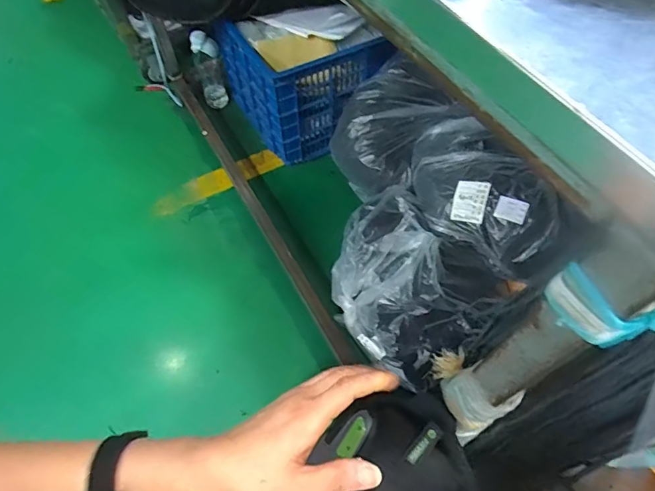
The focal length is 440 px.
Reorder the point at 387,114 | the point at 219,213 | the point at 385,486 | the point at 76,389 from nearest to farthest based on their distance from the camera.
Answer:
the point at 385,486, the point at 387,114, the point at 219,213, the point at 76,389

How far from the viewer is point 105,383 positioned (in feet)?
4.187

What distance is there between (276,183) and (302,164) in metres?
0.092

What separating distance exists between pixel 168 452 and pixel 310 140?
976mm

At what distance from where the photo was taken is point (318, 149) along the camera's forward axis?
1231mm

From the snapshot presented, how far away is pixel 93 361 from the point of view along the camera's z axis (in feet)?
4.205

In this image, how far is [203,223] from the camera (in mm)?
1169

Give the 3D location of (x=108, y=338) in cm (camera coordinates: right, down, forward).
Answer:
(-63.9, 27.2, 130.2)

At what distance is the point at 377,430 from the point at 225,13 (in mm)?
1028

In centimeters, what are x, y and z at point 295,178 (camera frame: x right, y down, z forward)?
(-8.9, -18.9, 124.2)

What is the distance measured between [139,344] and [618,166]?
52.73 inches

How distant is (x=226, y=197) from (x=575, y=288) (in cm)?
105.4

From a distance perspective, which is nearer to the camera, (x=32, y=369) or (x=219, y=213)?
(x=219, y=213)

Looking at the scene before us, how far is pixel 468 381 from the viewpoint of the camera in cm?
34.6

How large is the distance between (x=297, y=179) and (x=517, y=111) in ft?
3.536

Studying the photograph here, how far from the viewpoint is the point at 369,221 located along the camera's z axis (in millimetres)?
899

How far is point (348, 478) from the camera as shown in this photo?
287 mm

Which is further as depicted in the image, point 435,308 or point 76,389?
point 76,389

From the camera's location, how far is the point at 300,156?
47.77 inches

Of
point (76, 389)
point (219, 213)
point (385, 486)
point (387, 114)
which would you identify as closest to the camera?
point (385, 486)

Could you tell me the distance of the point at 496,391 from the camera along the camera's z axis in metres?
0.308

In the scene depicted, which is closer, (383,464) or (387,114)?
(383,464)

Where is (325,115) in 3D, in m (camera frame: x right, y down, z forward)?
(-0.005, -0.339, 1.151)
